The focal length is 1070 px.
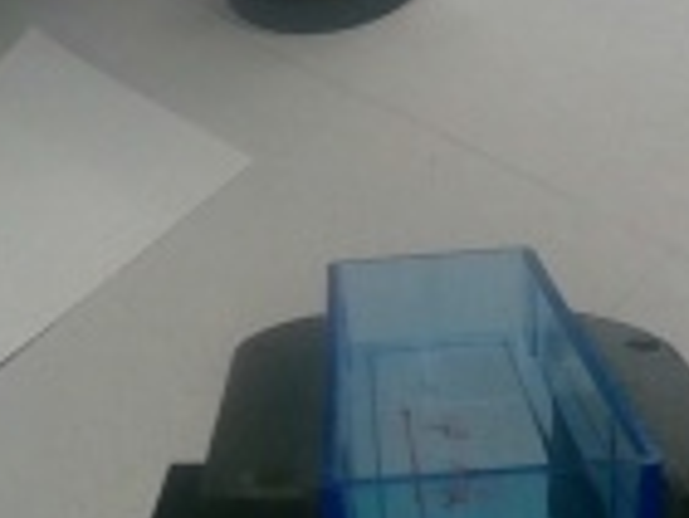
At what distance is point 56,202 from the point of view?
0.29 m

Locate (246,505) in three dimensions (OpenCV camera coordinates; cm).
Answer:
(-0.7, 1.8, 7.6)

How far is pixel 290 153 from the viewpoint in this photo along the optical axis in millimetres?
290

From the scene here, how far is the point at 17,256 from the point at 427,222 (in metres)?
0.11

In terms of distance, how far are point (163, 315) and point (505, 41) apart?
12.8cm

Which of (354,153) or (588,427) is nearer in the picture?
(588,427)

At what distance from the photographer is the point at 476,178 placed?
0.27 meters

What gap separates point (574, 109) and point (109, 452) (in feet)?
0.49

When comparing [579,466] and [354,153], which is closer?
[579,466]

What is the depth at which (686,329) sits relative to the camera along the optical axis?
0.23m

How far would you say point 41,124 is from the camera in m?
0.32

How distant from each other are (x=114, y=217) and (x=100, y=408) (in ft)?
0.21

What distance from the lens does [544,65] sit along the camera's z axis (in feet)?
0.98

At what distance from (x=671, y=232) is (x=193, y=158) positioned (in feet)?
0.42

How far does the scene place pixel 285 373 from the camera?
100mm

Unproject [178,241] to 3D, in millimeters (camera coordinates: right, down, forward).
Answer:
(-42, -4, 273)

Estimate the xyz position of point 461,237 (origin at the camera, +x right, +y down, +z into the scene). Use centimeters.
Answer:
(2.8, -0.5, 25.8)

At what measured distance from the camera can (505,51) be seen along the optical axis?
30.5 centimetres

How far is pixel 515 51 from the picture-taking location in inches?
11.98

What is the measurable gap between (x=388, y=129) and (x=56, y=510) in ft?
0.44
